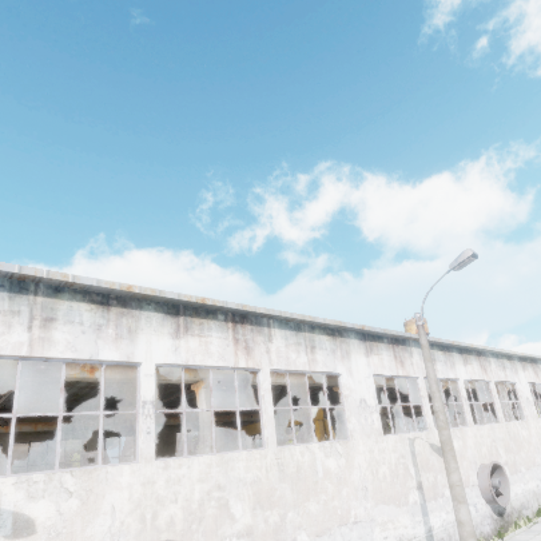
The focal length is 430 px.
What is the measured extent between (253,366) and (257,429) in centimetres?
1303

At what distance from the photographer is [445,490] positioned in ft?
59.0

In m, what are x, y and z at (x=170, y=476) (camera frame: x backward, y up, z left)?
(-11.28, -5.54, 2.59)

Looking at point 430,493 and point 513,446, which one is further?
point 513,446

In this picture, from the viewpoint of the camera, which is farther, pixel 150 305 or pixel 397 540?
pixel 397 540

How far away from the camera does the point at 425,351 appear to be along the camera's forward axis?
518 inches

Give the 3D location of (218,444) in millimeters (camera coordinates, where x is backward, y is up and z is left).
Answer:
(-28960, -12134, 3422)

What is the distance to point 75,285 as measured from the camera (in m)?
11.7

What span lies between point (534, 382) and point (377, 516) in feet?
70.2

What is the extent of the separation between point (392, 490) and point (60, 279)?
14.0 m

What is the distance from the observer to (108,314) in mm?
12163

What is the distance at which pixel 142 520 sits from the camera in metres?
10.4

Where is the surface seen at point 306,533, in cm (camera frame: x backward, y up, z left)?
(-1293, -850, -119)

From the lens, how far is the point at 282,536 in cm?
1242

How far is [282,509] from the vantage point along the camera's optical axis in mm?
12788

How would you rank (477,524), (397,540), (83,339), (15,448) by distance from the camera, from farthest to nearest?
1. (15,448)
2. (477,524)
3. (397,540)
4. (83,339)

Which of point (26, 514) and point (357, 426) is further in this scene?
point (357, 426)

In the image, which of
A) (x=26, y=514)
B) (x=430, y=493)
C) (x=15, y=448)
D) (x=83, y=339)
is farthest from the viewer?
(x=15, y=448)

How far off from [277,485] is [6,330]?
8623 millimetres

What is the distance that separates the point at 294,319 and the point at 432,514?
10.5 meters

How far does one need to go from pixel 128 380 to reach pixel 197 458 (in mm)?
4241

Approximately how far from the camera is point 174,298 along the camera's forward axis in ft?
43.0

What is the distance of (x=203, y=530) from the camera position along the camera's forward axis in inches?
440
